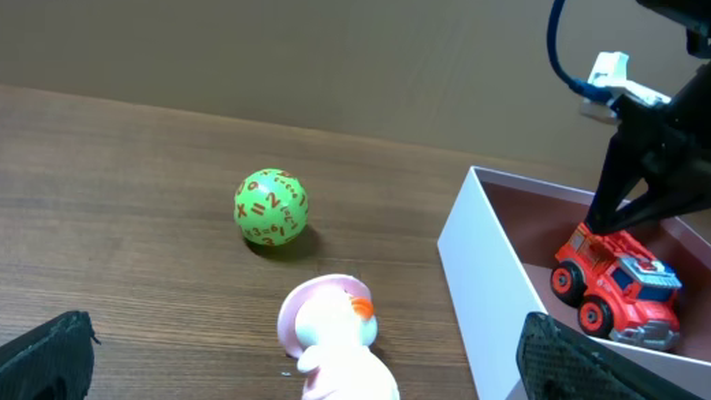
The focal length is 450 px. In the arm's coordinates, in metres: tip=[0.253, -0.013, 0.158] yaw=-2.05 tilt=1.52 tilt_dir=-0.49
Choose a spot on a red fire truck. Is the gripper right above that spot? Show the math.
Red fire truck: pixel (613, 280)
Going straight down, the gripper lands: below the image
Offset right in the image ≈ 0.273 m
Offset up in the image ≈ 0.199 m
Image right, in the arm's axes = (cos(yaw), sin(yaw)) = (cos(-2.05), sin(-2.05)) = (-0.461, -0.887)
Image up, in the arm's axes = (-sin(yaw), cos(yaw)) = (0.887, -0.461)
Move = offset right * image right + offset up * image up = 0.273 * (-0.461, -0.887) + 0.199 * (0.887, -0.461) = (0.051, -0.334) m
Target = tip + move = (0.253, -0.013) + (0.051, -0.334) = (0.304, -0.347) m
Distance to move = sqrt(0.051^2 + (-0.334)^2) = 0.338 m
Lined up (within 0.02 m)? 0.338 >= 0.02, so no
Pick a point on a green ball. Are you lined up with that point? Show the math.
Green ball: pixel (270, 195)
Going straight down, the gripper lands: below the image
Offset right in the image ≈ -0.007 m
Offset up in the image ≈ 0.235 m
Image right, in the arm's axes = (cos(yaw), sin(yaw)) = (cos(-2.05), sin(-2.05)) = (-0.461, -0.887)
Image up, in the arm's axes = (-sin(yaw), cos(yaw)) = (0.887, -0.461)
Move = offset right * image right + offset up * image up = -0.007 * (-0.461, -0.887) + 0.235 * (0.887, -0.461) = (0.212, -0.102) m
Target = tip + move = (0.253, -0.013) + (0.212, -0.102) = (0.465, -0.115) m
Distance to move = sqrt(0.212^2 + (-0.102)^2) = 0.235 m
Lined up (within 0.02 m)? 0.235 >= 0.02, so no
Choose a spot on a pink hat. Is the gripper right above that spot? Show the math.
Pink hat: pixel (337, 280)
Going straight down, the gripper lands: below the image
Offset right in the image ≈ 0.045 m
Offset up in the image ≈ 0.159 m
Image right, in the arm's axes = (cos(yaw), sin(yaw)) = (cos(-2.05), sin(-2.05)) = (-0.461, -0.887)
Image up, in the arm's axes = (-sin(yaw), cos(yaw)) = (0.887, -0.461)
Move = offset right * image right + offset up * image up = 0.045 * (-0.461, -0.887) + 0.159 * (0.887, -0.461) = (0.120, -0.113) m
Target = tip + move = (0.253, -0.013) + (0.120, -0.113) = (0.373, -0.126) m
Distance to move = sqrt(0.120^2 + (-0.113)^2) = 0.165 m
Lined up (within 0.02 m)? 0.165 >= 0.02, so no
